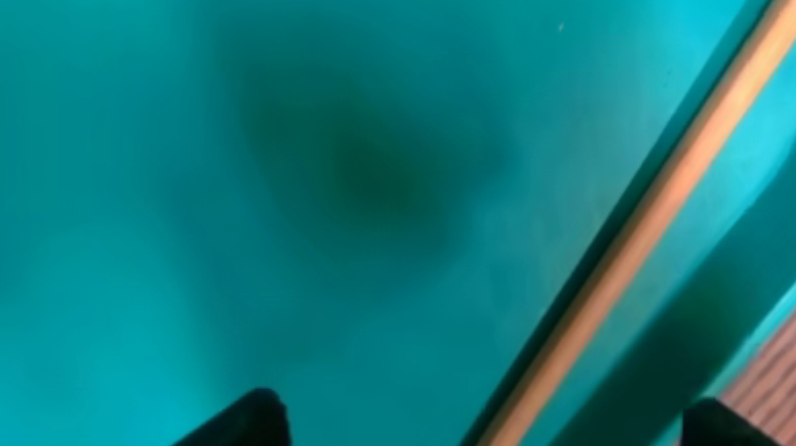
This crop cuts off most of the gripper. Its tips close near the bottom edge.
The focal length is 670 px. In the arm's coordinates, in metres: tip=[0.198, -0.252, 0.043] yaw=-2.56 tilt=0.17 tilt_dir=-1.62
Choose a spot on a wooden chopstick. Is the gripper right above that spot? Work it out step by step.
Wooden chopstick: pixel (794, 5)
Where the gripper would land: (459, 271)
Error right in the picture ≈ 0.064 m
Error up in the picture ≈ 0.057 m
Picture right, in the arm's axes = (cos(yaw), sin(yaw)) = (cos(-2.56), sin(-2.56)) = (-0.836, -0.549)
Picture up, in the arm's axes = (-sin(yaw), cos(yaw)) = (0.549, -0.836)
Move = error right · picture right + error up · picture up = 0.064 · (-0.836, -0.549) + 0.057 · (0.549, -0.836) = (-0.022, -0.083) m
New position = tip + move = (0.198, -0.252) + (-0.022, -0.083) = (0.176, -0.335) m
Length of the move = √((-0.022)² + (-0.083)²) = 0.086 m
Lined up (within 0.02 m)? 0.086 ≥ 0.02, so no
